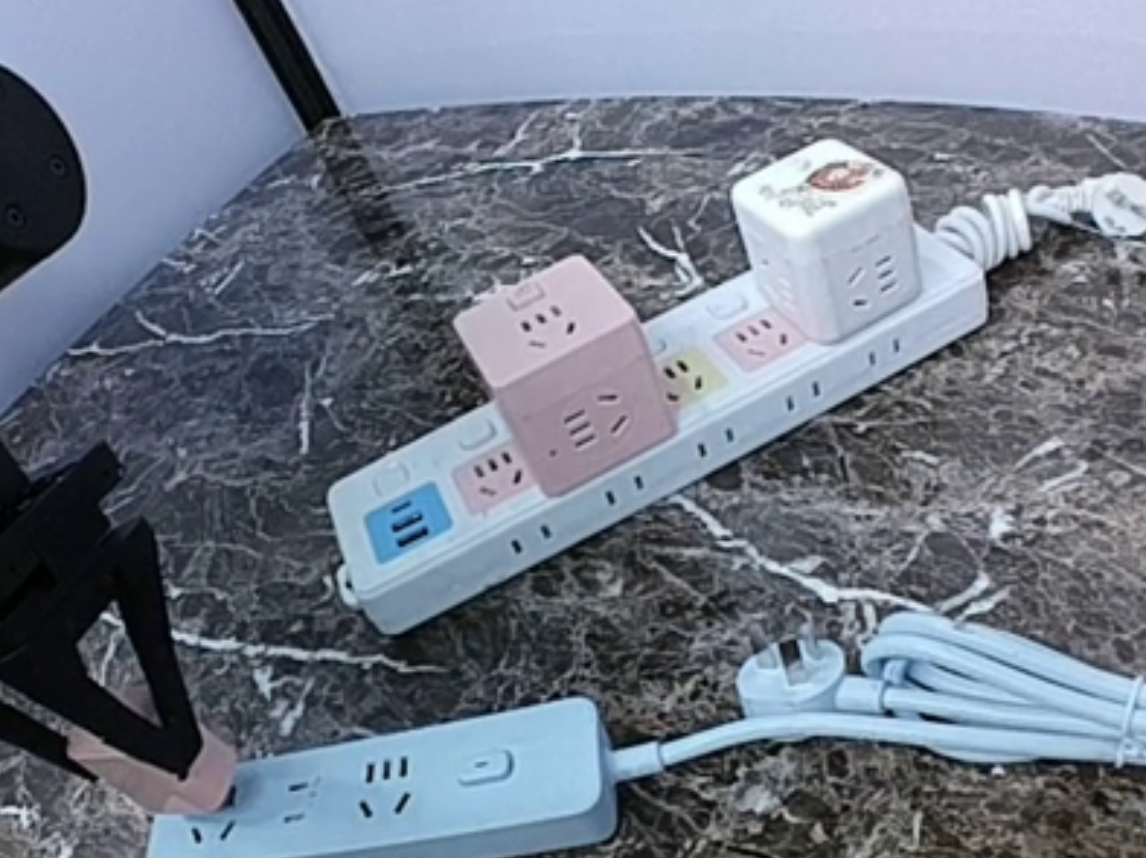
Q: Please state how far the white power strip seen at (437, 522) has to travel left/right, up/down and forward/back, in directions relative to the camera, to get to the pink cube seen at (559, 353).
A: Right 44 millimeters, up 59 millimeters and back 55 millimeters
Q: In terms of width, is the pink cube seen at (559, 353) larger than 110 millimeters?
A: No
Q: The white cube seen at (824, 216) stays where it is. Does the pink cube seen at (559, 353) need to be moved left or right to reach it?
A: Right
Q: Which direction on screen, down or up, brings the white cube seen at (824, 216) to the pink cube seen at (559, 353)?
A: Down
